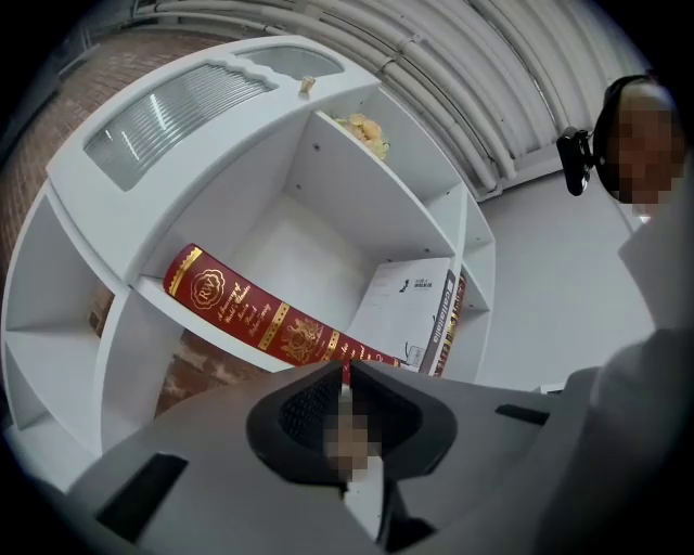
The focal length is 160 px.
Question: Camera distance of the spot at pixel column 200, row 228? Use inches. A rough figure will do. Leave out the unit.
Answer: 6

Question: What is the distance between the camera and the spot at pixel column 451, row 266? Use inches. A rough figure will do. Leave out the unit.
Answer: 12

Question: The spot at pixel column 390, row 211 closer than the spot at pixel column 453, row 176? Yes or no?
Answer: Yes

